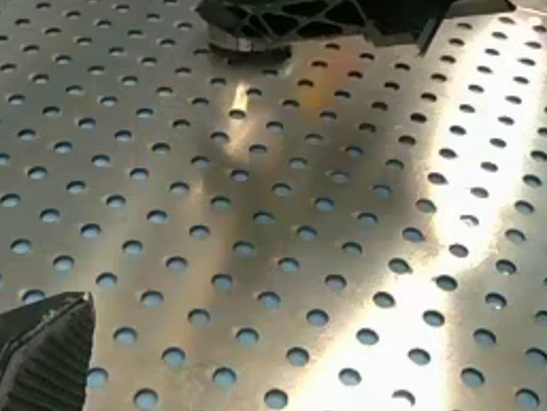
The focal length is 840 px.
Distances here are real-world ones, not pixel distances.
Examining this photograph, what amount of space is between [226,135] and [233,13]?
0.159ft

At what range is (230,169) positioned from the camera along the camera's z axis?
274 millimetres

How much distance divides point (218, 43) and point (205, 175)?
0.071 meters

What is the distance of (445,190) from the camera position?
0.275 meters

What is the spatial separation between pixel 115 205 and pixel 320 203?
2.54 inches

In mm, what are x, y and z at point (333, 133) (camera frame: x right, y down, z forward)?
(21, -25, 291)

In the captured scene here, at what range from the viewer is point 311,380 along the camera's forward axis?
0.220m

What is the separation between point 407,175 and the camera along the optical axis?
279mm

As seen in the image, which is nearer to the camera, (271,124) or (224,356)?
(224,356)

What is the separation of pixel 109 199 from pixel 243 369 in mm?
75

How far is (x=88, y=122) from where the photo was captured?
0.288m

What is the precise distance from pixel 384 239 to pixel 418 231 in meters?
0.012

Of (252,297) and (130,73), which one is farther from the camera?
(130,73)

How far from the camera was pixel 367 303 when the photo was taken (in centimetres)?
24.0

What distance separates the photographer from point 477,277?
24.9cm

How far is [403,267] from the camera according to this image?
0.252m

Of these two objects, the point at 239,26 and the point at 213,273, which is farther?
the point at 239,26

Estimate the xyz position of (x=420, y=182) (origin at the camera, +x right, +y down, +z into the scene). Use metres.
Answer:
(0.048, -0.008, 0.277)

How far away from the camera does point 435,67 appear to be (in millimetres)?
324

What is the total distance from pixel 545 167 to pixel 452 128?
0.114 feet

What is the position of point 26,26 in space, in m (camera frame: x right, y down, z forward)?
(-0.098, -0.071, 0.329)
